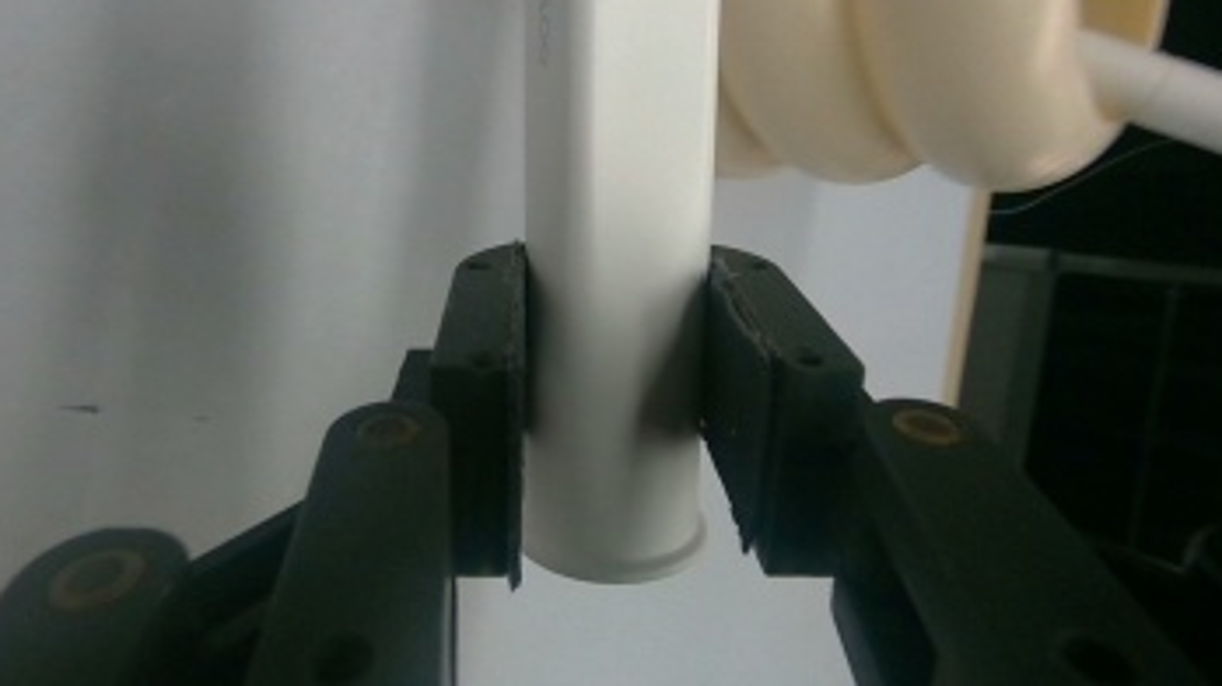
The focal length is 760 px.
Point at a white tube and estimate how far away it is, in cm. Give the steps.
Position in the image: (1195, 103)
Edge pixels: (1170, 134), (1193, 64)
Size in pixels = sqrt((1193 - 1170)^2 + (134 - 64)^2) = 74 px
Real size ≈ 1.3 cm
Depth = focal length * real size / size in pixels = 760 * 1.3 / 74 = 13.4 cm
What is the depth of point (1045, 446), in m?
1.467
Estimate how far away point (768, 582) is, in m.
0.272
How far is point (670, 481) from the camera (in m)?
0.087
